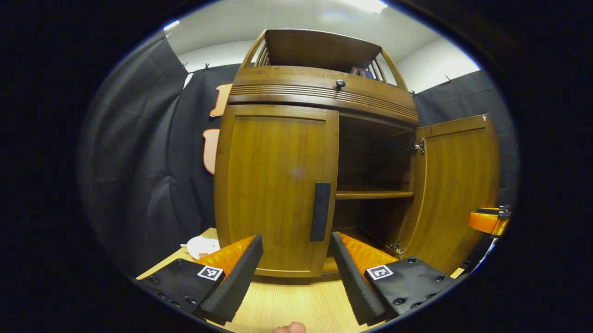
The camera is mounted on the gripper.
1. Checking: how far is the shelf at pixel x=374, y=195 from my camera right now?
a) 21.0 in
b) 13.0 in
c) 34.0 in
b
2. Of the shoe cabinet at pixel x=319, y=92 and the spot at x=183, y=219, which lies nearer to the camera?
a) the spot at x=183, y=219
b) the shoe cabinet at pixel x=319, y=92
b
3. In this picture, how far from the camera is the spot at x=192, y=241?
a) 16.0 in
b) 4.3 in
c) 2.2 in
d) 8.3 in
a
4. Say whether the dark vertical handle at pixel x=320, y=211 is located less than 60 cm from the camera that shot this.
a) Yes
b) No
a
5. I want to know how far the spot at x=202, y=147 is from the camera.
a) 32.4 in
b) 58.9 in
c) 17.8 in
a
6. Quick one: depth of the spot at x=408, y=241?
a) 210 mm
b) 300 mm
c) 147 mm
b
